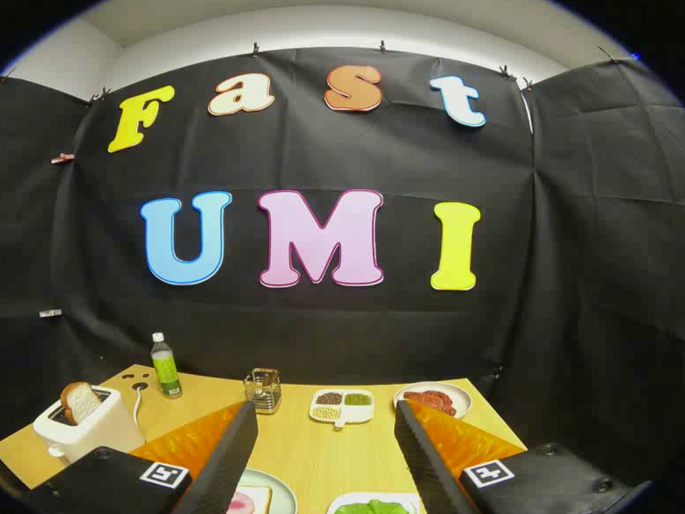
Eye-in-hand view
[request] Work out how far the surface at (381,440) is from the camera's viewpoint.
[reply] 47.7 centimetres
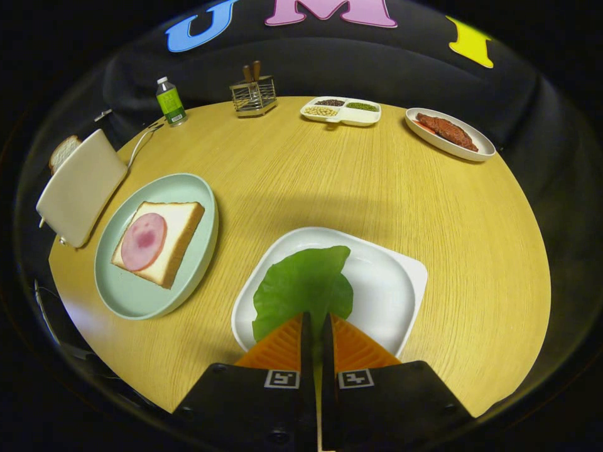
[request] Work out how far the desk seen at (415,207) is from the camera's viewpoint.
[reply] 21.6 centimetres
